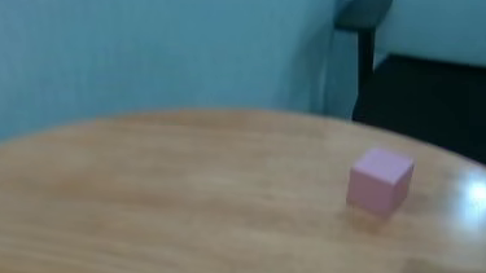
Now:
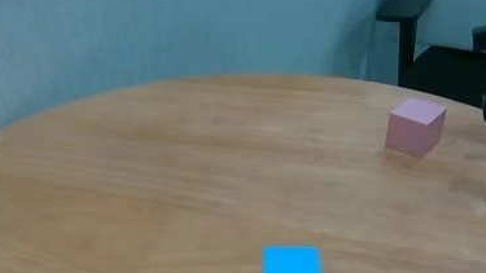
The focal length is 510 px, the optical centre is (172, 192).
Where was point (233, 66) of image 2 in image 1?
[184, 86]
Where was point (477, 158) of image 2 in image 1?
[450, 219]
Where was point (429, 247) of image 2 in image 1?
out of view
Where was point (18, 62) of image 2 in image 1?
out of view
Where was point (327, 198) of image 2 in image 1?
out of view
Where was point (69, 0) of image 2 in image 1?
out of view
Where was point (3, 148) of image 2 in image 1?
out of view
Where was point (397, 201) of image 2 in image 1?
out of view
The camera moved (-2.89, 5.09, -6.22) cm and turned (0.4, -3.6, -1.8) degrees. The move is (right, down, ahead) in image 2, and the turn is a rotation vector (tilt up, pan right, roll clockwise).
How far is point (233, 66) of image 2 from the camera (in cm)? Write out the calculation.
Same point in image 1: (184, 86)
Lens distortion: small
Corrected for the turn = (184, 86) rotated by (-0.4, 3.6, 1.8) degrees = (219, 90)
Shift in y = 90 - 66 = 24 px
Pixels from centre = 90 - 192 = -102 px
Depth = (focal length * move down - pixels from centre * move ahead) / shift = (510 * 5.09 - (-102) * (-6.22)) / 24 = (2595.9 - 634.44) / 24 = 1961.46 / 24 = 81.7 cm
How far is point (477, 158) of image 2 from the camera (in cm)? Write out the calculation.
Same point in image 1: (450, 219)
Lens distortion: small
Corrected for the turn = (450, 219) rotated by (-0.4, 3.6, 1.8) degrees = (492, 233)
Shift in y = 233 - 158 = 75 px
Pixels from centre = 233 - 192 = 41 px
Depth = (focal length * move down - pixels from centre * move ahead) / shift = (510 * 5.09 - 41 * (-6.22)) / 75 = (2595.9 - (-255.02)) / 75 = 2850.92 / 75 = 38.0 cm
